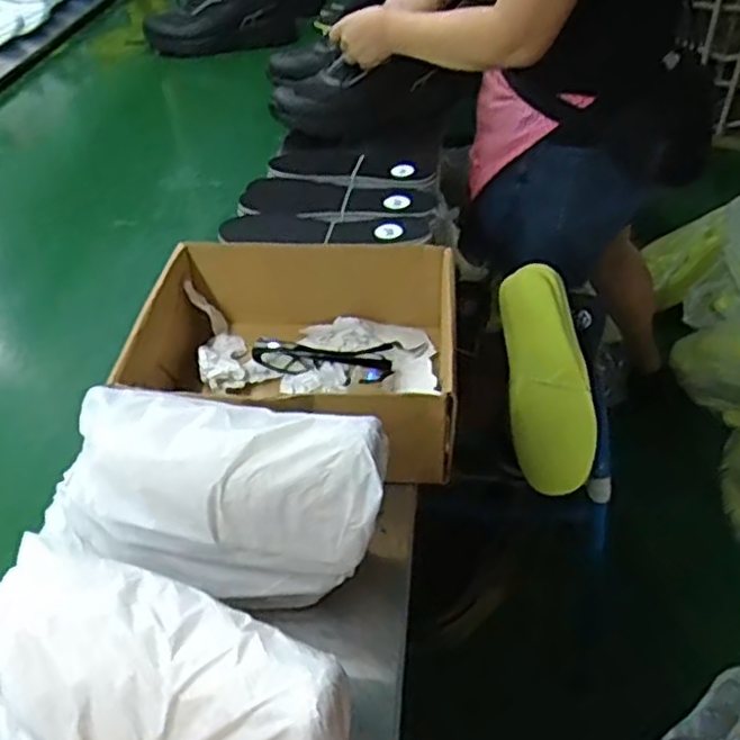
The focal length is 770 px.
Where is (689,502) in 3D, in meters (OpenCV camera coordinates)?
(0.646, 0.267, 1.549)

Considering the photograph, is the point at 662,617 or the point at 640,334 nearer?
the point at 662,617

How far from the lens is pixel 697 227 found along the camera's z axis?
6.476 feet

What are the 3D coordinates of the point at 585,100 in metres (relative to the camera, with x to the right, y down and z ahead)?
(0.270, -0.338, 0.962)

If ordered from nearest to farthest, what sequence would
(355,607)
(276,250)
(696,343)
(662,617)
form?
(355,607) → (276,250) → (662,617) → (696,343)

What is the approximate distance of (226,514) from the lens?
18.95 inches

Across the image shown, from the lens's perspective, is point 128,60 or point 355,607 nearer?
point 355,607

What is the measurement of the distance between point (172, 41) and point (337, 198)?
872 mm

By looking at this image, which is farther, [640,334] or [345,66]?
[640,334]

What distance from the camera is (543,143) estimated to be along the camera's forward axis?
1031 millimetres

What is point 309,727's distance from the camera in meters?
0.361

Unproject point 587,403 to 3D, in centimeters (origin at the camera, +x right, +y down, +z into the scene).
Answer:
(26.6, 4.0, 93.6)

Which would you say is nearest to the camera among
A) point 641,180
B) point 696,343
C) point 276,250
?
point 276,250

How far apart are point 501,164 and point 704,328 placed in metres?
0.763

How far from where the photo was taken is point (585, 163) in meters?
1.014

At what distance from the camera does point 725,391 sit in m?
1.583

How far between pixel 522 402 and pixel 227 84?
0.885 metres

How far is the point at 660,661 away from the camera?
141.2cm

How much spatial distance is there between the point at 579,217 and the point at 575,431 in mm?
329

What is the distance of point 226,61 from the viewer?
1.469 metres

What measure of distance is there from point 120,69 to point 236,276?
0.940 m

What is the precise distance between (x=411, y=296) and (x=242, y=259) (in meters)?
0.172

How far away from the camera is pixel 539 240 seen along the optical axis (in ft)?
3.620
